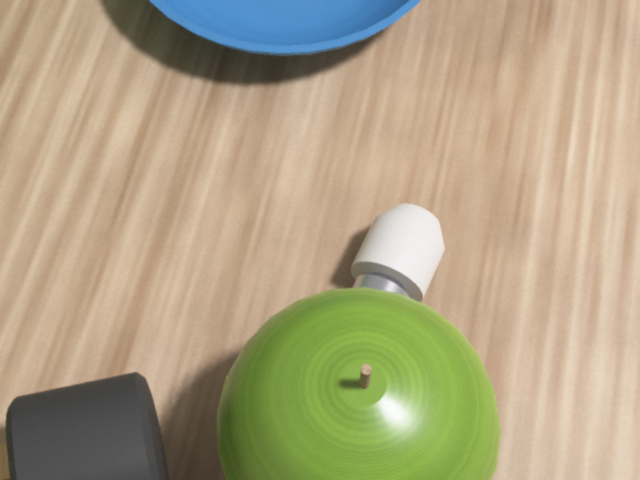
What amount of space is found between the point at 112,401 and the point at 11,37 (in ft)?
0.54

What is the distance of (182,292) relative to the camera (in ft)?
1.14

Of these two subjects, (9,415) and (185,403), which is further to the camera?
(185,403)

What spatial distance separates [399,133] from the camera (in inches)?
14.79

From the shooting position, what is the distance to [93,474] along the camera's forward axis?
0.28 m

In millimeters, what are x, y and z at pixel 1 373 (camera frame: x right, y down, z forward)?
(-97, 41, 334)

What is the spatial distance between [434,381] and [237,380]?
0.165 feet

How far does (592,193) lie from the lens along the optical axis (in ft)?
1.20

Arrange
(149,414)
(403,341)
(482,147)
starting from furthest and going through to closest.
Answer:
(482,147), (149,414), (403,341)

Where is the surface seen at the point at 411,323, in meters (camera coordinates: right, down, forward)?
(0.023, 0.021, 0.275)

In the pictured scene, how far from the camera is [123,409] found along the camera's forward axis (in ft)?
0.93

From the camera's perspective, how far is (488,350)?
0.34 m

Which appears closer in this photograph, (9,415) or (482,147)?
(9,415)

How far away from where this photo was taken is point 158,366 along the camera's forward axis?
1.103 feet

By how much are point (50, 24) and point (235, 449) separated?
0.19m

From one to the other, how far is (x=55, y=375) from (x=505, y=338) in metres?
0.14

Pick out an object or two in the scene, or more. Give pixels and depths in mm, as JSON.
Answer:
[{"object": "plug", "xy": [400, 252], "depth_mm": 328}]

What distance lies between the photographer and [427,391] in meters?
0.26
